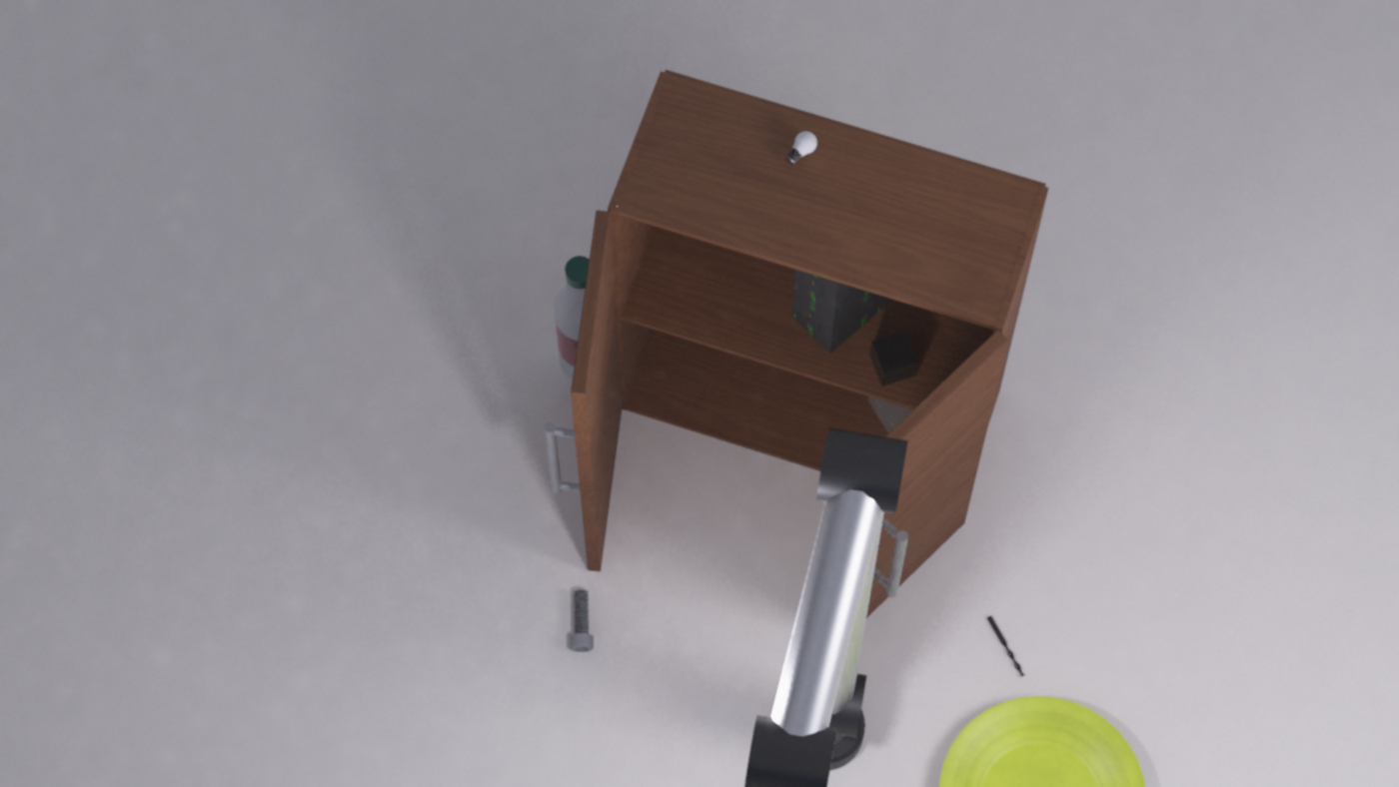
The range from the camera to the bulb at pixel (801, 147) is 2.88m.
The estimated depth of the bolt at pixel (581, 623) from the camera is 3.22m.
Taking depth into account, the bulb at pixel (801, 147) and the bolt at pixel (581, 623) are 0.62m apart.
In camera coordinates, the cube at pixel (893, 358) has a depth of 3.05m.
